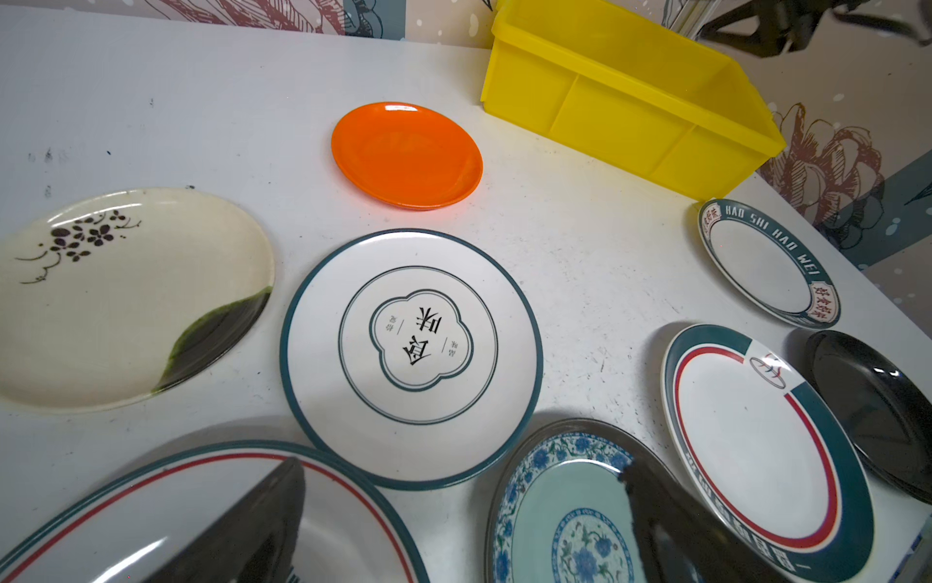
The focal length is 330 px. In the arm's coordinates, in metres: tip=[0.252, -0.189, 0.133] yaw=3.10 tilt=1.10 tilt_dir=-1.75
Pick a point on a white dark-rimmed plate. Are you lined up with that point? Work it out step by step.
White dark-rimmed plate: at (412, 361)
Where the gripper would land if lowered straight down: (408, 502)
Error right in the image ≈ -0.005 m
Error up in the image ≈ 0.081 m
Image right, in the arm's axes = (cos(yaw), sin(yaw)) = (cos(3.10), sin(3.10)) = (-0.999, 0.042)
Image up, in the arm's axes = (-sin(yaw), cos(yaw)) = (-0.042, -0.999)
Move = error right * image right + error up * image up = -0.005 * (-0.999, 0.042) + 0.081 * (-0.042, -0.999) = (0.002, -0.081) m
New position = tip + move = (0.252, -0.189) + (0.002, -0.081) = (0.254, -0.270) m
Distance to move = sqrt(0.002^2 + (-0.081)^2) = 0.081 m
Lined up (within 0.02 m)? 0.081 >= 0.02, so no
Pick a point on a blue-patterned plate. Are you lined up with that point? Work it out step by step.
Blue-patterned plate: at (561, 535)
Where the gripper would land if lowered straight down: (408, 502)
Error right in the image ≈ 0.096 m
Error up in the image ≈ -0.016 m
Image right, in the arm's axes = (cos(yaw), sin(yaw)) = (cos(3.10), sin(3.10)) = (-0.999, 0.042)
Image up, in the arm's axes = (-sin(yaw), cos(yaw)) = (-0.042, -0.999)
Move = error right * image right + error up * image up = 0.096 * (-0.999, 0.042) + (-0.016) * (-0.042, -0.999) = (-0.095, 0.020) m
New position = tip + move = (0.252, -0.189) + (-0.095, 0.020) = (0.157, -0.169) m
Distance to move = sqrt((-0.095)^2 + 0.020^2) = 0.097 m
Lined up (within 0.02 m)? 0.097 >= 0.02, so no
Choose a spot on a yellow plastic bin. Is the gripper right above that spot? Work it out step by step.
Yellow plastic bin: at (593, 77)
Where the gripper would land if lowered straight down: (408, 502)
Error right in the image ≈ 0.161 m
Error up in the image ≈ 0.378 m
Image right, in the arm's axes = (cos(yaw), sin(yaw)) = (cos(3.10), sin(3.10)) = (-0.999, 0.042)
Image up, in the arm's axes = (-sin(yaw), cos(yaw)) = (-0.042, -0.999)
Move = error right * image right + error up * image up = 0.161 * (-0.999, 0.042) + 0.378 * (-0.042, -0.999) = (-0.177, -0.371) m
New position = tip + move = (0.252, -0.189) + (-0.177, -0.371) = (0.075, -0.560) m
Distance to move = sqrt((-0.177)^2 + (-0.371)^2) = 0.411 m
Lined up (within 0.02 m)? 0.411 >= 0.02, so no
